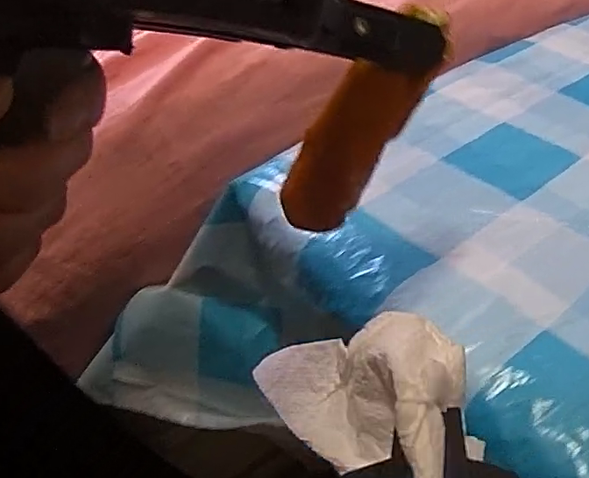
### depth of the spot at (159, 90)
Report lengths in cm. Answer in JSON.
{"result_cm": 33.9}

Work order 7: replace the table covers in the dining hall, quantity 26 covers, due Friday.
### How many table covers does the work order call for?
The work order calls for 26 covers.

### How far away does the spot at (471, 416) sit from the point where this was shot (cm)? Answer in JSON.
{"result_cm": 16.9}

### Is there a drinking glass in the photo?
No, there is no drinking glass in view.

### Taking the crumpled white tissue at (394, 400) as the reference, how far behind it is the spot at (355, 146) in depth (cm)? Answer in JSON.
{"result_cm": 6.4}

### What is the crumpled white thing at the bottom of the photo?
A paper tissue

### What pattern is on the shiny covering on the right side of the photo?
It has a blue and white checked pattern.

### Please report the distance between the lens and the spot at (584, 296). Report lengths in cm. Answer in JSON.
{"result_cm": 19.0}

